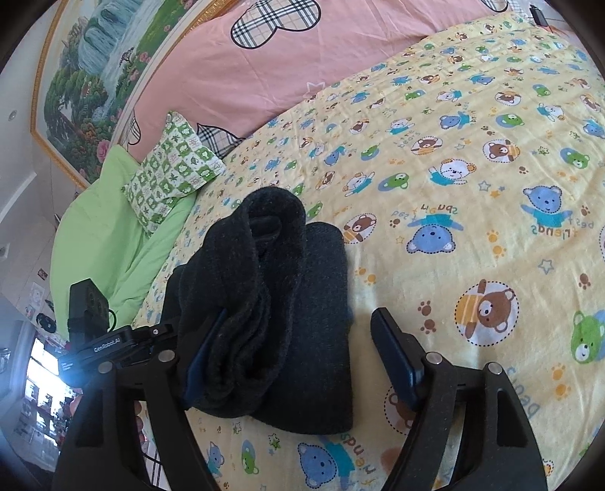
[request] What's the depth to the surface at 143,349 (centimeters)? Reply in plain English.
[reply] Somewhere near 14.1 cm.
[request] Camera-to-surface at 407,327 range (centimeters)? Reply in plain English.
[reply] Depth: 10.0 cm.
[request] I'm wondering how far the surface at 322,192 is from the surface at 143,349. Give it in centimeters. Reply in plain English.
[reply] Approximately 23.6 cm.
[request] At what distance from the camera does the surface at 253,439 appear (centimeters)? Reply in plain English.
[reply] Around 11.9 cm.
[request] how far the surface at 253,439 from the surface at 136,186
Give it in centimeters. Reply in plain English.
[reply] Close to 74.9 cm.
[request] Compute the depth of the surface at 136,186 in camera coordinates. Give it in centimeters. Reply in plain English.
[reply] Roughly 58.4 cm from the viewpoint.
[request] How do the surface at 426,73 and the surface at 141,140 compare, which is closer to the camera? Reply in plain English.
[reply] Going with the surface at 426,73.
